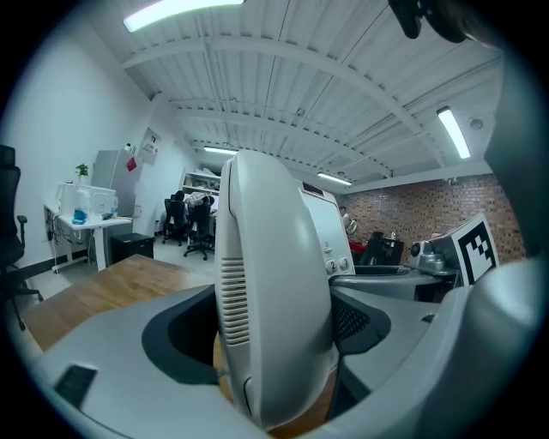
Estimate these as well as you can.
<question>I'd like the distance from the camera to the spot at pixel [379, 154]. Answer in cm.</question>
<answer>226 centimetres</answer>
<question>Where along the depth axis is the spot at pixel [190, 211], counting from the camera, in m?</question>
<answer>2.11 metres</answer>
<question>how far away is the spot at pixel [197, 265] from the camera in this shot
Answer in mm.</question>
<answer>1869 millimetres</answer>
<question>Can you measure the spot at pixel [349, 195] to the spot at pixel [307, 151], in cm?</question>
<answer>237 centimetres</answer>
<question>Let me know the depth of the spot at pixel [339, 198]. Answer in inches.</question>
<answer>182 inches</answer>
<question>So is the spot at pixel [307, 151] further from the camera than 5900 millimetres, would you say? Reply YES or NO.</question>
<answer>NO</answer>
